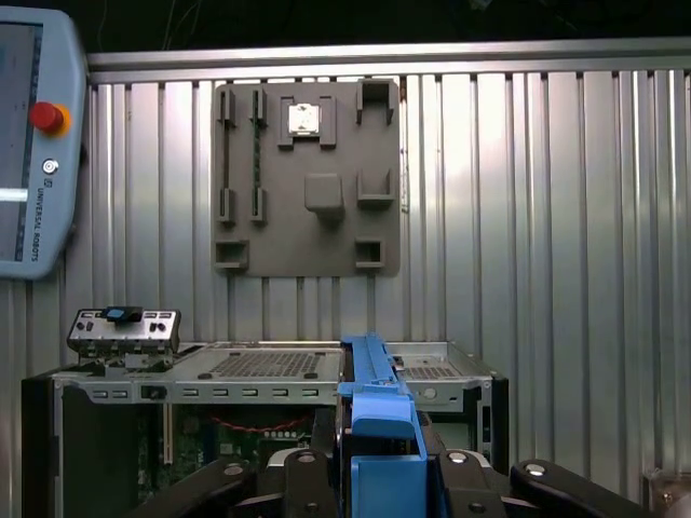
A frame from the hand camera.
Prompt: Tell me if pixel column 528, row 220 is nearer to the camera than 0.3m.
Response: No

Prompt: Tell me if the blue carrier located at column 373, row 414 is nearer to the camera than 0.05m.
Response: No

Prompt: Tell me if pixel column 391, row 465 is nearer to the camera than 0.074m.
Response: No

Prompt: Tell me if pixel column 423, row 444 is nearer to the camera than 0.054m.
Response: No

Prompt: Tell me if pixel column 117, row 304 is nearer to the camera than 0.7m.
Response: Yes

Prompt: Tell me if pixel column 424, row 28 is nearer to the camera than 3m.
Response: Yes

